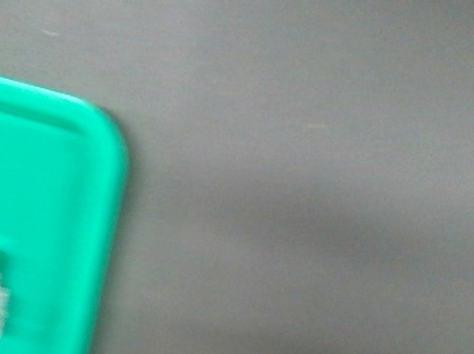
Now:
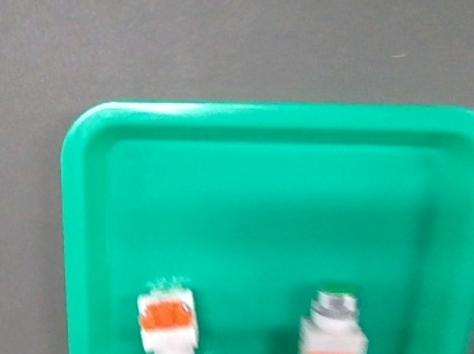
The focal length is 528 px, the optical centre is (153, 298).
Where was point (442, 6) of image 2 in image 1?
out of view
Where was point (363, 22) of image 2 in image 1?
out of view
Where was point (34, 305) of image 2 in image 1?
out of view
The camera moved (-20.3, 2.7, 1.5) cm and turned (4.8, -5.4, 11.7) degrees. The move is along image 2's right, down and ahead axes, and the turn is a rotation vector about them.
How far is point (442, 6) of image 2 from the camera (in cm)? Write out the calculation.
Match in image 1: out of view, so can't triangulate
Depth: about 29.9 cm
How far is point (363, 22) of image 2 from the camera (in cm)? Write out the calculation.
Match in image 1: out of view, so can't triangulate
Depth: about 30.6 cm
